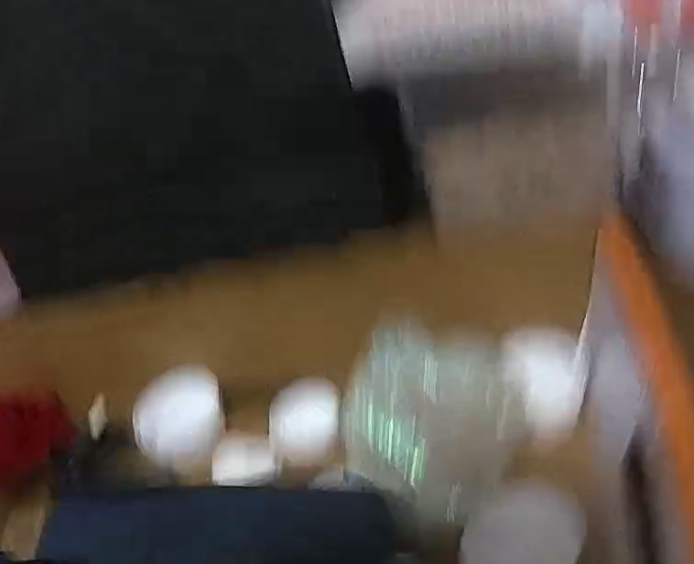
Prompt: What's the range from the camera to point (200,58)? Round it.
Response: 32 cm.

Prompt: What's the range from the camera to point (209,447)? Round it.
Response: 28 cm.

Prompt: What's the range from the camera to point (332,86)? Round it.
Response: 32 cm.

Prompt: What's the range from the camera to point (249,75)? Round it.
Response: 32 cm.

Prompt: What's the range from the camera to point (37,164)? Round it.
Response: 37 cm.

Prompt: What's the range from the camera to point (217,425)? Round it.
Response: 28 cm.

